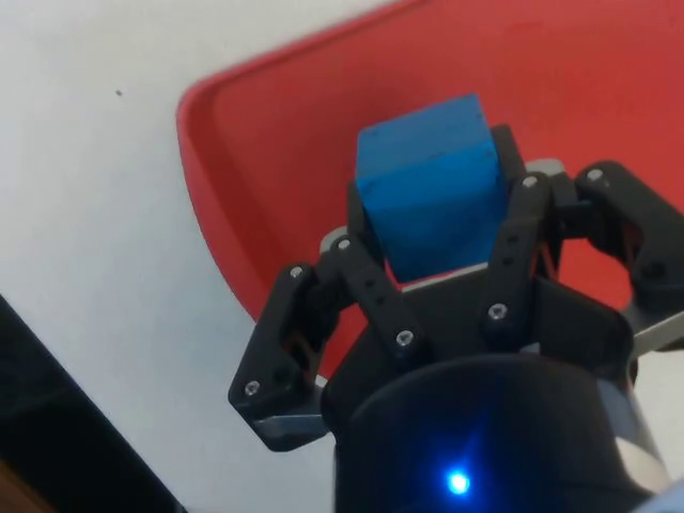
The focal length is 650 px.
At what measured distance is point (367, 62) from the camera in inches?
13.49

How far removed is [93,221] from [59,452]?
147.3 cm

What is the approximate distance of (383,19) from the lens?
0.328 meters

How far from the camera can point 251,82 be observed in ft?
1.163

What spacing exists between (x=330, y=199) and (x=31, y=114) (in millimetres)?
180

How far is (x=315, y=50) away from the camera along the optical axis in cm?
34.1

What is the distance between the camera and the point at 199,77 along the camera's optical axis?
358 millimetres

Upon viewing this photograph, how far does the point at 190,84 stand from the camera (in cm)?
36.1

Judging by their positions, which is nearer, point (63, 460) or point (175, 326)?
point (175, 326)

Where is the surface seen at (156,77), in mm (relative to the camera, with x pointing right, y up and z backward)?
(-103, 105, -360)

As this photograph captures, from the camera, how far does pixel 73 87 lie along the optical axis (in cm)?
36.7

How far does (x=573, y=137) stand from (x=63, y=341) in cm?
38.6

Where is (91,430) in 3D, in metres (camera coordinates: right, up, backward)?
(-0.628, -0.403, -1.628)

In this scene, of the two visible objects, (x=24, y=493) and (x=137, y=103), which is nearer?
(x=137, y=103)

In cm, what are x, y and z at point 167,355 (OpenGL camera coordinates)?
(-13.5, -6.7, -49.7)

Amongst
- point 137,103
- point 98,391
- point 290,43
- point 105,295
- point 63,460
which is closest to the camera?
point 290,43

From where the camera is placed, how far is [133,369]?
1.672 ft

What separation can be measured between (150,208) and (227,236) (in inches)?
2.50

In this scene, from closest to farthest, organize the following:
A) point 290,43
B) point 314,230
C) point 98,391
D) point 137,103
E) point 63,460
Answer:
point 290,43 → point 137,103 → point 314,230 → point 98,391 → point 63,460

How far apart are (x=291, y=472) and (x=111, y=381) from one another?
0.178m

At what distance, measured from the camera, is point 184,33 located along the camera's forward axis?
343mm

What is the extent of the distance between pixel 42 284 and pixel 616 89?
0.388 metres

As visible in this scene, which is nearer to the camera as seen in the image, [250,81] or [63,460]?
[250,81]
